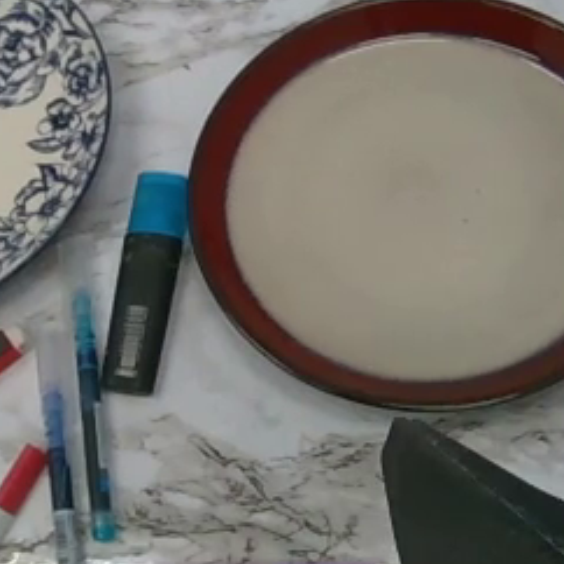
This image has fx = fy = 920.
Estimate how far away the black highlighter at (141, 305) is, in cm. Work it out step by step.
Actual size ≈ 10.5 cm
Endpoints: (125, 392), (166, 174)
Apparent size = √((166 − 125)² + (392 − 174)²) = 222 px
Distance from the camera = focal length × actual size ÷ apparent size = 920 × 10.5 ÷ 222 = 43.5 cm
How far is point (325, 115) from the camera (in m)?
0.431
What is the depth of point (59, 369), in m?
0.421
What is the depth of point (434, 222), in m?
0.402
